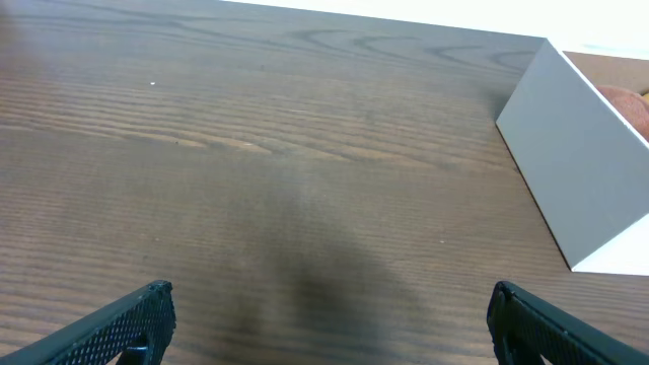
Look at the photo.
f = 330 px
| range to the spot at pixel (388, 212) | 0.277 meters |
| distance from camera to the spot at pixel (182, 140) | 0.310 meters |
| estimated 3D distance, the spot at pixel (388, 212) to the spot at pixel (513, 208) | 0.117 meters |
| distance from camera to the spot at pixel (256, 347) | 0.198 meters |
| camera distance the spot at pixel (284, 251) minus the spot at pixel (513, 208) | -0.051 meters |
